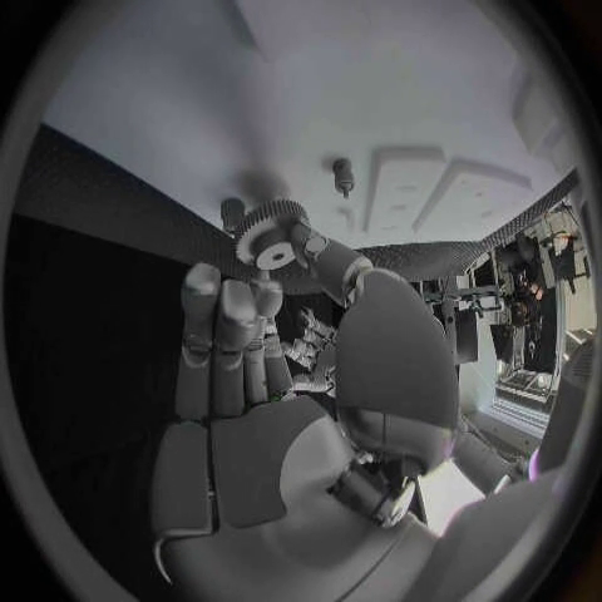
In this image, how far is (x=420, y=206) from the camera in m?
0.126

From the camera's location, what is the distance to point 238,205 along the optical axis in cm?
13.2

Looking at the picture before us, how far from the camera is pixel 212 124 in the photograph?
0.067 meters

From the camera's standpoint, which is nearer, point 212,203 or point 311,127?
point 311,127

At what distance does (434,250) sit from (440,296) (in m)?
0.904

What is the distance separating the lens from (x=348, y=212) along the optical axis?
0.158 metres

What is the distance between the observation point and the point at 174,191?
0.106 meters

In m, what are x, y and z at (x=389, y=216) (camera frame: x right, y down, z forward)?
(0.095, -0.068, 0.149)

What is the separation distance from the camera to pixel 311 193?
0.437ft

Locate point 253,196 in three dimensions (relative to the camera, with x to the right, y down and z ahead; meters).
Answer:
(-0.036, -0.071, 0.131)

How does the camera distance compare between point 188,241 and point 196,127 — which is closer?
point 196,127

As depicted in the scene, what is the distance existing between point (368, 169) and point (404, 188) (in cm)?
3.4

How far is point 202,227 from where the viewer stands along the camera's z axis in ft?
0.570

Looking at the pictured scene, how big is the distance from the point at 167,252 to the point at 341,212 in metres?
0.261

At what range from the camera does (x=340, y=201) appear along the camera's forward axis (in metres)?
0.143

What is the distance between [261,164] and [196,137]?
0.046 m

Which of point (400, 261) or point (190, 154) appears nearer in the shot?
point (190, 154)

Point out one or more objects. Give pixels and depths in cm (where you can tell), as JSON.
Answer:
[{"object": "peg", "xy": [343, 174], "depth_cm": 9.8}, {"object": "gear", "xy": [266, 235]}]
